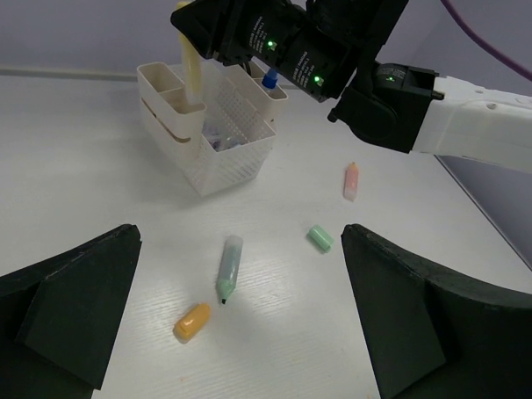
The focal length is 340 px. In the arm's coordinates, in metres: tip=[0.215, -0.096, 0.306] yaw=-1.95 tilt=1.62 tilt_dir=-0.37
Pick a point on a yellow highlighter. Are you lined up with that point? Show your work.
Yellow highlighter: pixel (191, 60)
Spot straight below the gripper: (162, 387)
Gap right in the image ≈ -0.039 m (as if seen from straight overhead; perspective puts the point's pixel right of the landing spot)
Gap up in the image ≈ 0.290 m
Image right, in the arm's axes = (cos(yaw), sin(yaw)) = (cos(-1.95), sin(-1.95)) = (-0.370, -0.929)
Image up, in the arm's axes = (-sin(yaw), cos(yaw)) = (0.929, -0.370)
Move = gap right × image right + gap up × image up = -0.039 × (-0.370, -0.929) + 0.290 × (0.929, -0.370) = (0.284, -0.071) m
Goal = tip + move = (0.215, -0.096) + (0.284, -0.071) = (0.499, -0.167) m
Distance to move = √(0.284² + (-0.071)²) = 0.293 m
Lined up (within 0.02 m)? 0.293 ≥ 0.02, so no
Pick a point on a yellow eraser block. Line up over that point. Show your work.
Yellow eraser block: pixel (195, 319)
Spot straight below the gripper: (162, 387)
Gap right in the image ≈ 0.025 m
Gap up in the image ≈ 0.070 m
Image right, in the arm's axes = (cos(yaw), sin(yaw)) = (cos(-1.95), sin(-1.95)) = (-0.370, -0.929)
Image up, in the arm's axes = (-sin(yaw), cos(yaw)) = (0.929, -0.370)
Move = gap right × image right + gap up × image up = 0.025 × (-0.370, -0.929) + 0.070 × (0.929, -0.370) = (0.056, -0.049) m
Goal = tip + move = (0.215, -0.096) + (0.056, -0.049) = (0.271, -0.145) m
Distance to move = √(0.056² + (-0.049)²) = 0.074 m
Lined up before the move (within 0.02 m)? 0.074 ≥ 0.02, so no
